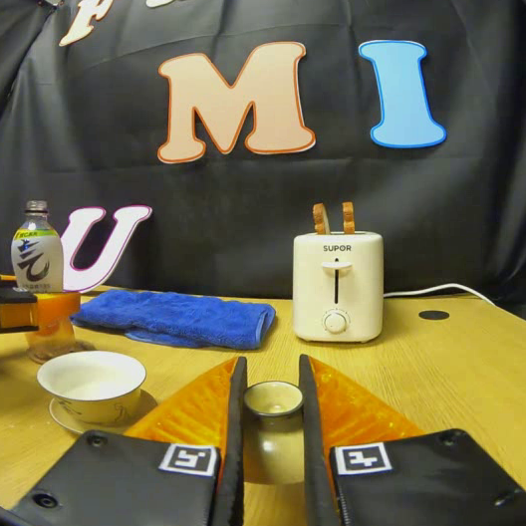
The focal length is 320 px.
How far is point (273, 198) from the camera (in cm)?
72.3
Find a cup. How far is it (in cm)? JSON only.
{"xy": [91, 380], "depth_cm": 20.4}
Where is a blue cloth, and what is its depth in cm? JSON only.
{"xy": [161, 317], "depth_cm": 46.1}
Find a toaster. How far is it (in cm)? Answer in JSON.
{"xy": [339, 260], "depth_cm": 41.2}
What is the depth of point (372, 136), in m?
0.65
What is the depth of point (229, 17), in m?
0.74
